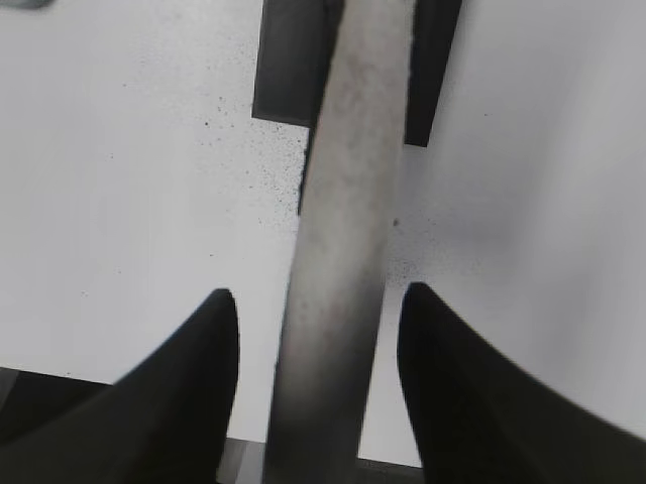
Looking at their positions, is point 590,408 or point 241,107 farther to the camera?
point 590,408

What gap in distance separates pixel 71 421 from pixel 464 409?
0.184 ft

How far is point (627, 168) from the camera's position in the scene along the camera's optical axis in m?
0.219

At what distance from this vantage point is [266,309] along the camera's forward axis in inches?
9.95

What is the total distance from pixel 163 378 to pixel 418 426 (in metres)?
0.054

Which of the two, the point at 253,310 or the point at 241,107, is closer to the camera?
the point at 241,107

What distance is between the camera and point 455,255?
238mm

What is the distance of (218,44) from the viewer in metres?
0.207

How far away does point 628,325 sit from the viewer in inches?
9.76

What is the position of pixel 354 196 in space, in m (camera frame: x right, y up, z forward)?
(0.005, 0.004, 0.080)

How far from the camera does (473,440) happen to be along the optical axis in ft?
0.230

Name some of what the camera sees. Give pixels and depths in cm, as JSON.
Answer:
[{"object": "knife handle", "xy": [343, 253], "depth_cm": 8.1}, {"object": "stand", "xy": [288, 61], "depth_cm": 20.4}]

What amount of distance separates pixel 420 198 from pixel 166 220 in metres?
0.120

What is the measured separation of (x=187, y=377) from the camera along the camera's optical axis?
0.268 ft

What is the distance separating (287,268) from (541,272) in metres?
0.123

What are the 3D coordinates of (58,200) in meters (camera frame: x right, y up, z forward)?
(-0.125, 0.011, 0.235)

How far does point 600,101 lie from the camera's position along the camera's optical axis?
0.685ft
